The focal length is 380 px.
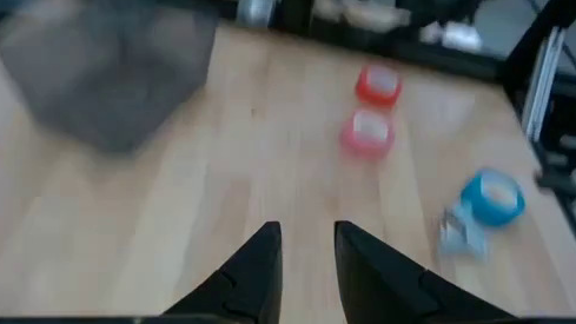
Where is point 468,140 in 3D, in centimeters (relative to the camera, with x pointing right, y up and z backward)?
(23.9, 2.8, -51.8)

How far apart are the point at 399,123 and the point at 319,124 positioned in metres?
0.114

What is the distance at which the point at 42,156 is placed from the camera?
0.354 meters

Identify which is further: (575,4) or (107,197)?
(575,4)

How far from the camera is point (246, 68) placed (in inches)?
20.26

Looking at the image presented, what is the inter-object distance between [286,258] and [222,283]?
0.283 m

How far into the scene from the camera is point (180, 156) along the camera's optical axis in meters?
0.393

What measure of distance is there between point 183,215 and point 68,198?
0.337ft

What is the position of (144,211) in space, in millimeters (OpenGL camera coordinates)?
(-131, -45, -341)

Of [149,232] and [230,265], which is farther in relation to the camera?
[149,232]

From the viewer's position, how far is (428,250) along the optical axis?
1.265ft

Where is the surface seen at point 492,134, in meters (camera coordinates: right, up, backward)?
(0.283, 0.037, -0.540)

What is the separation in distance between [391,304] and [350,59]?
55.4 centimetres

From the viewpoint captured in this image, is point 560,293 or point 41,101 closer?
point 41,101

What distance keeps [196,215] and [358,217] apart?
0.163 m

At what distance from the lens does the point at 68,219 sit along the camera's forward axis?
320 mm

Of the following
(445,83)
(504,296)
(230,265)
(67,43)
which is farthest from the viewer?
(445,83)

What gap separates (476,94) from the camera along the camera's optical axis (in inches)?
23.57

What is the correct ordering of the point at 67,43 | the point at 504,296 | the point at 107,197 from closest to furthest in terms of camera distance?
the point at 107,197
the point at 504,296
the point at 67,43

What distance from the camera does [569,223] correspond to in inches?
17.92

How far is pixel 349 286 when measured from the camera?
0.091m

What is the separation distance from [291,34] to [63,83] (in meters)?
0.331

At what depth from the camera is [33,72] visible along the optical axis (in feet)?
1.163
